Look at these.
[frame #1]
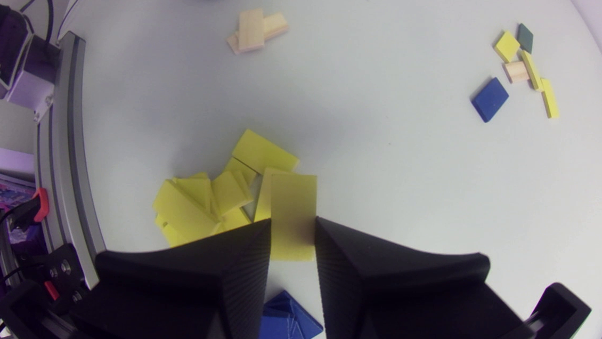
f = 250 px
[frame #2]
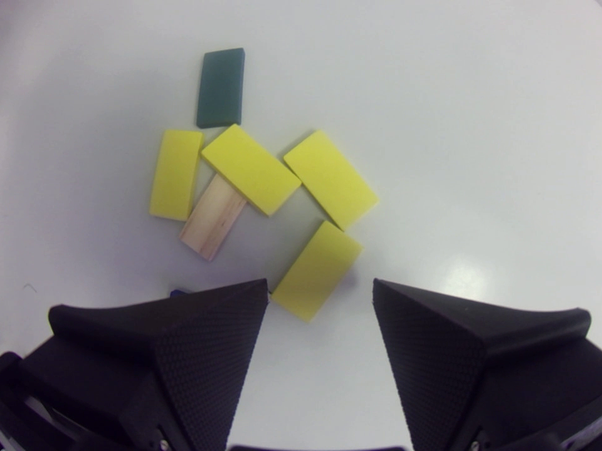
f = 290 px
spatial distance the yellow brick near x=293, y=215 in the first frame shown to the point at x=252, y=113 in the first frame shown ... 0.08 meters.
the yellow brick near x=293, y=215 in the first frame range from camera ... 0.13 meters.
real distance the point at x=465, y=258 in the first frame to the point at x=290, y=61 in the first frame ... 0.16 meters.
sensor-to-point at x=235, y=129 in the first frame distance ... 0.17 meters.
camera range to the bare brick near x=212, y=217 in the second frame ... 0.12 meters.
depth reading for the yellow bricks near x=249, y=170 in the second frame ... 0.12 meters.
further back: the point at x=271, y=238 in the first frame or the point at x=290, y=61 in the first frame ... The point at x=290, y=61 in the first frame.
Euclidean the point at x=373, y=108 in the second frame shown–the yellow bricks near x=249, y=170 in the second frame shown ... 0.06 meters.
